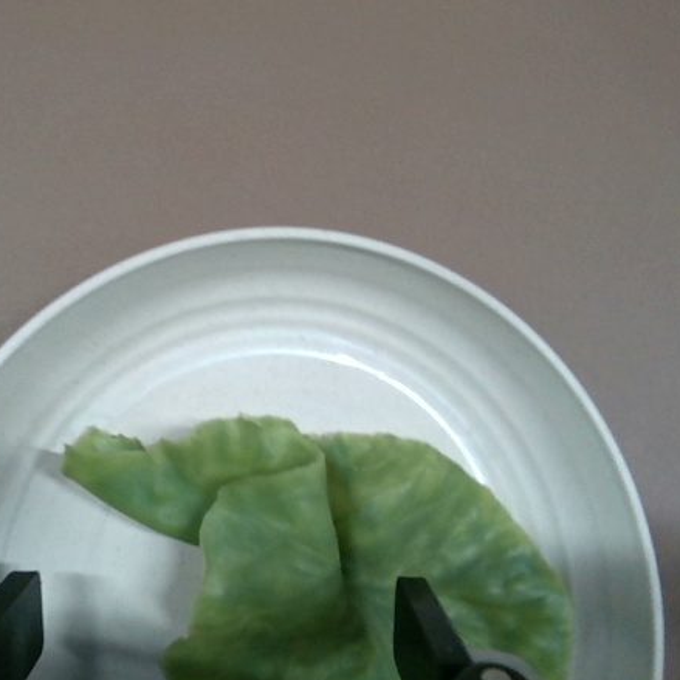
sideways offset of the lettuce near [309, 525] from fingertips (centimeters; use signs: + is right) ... 2
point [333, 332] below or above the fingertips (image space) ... above
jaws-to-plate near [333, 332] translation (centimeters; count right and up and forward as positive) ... 3, 7, 2
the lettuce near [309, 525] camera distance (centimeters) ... 15
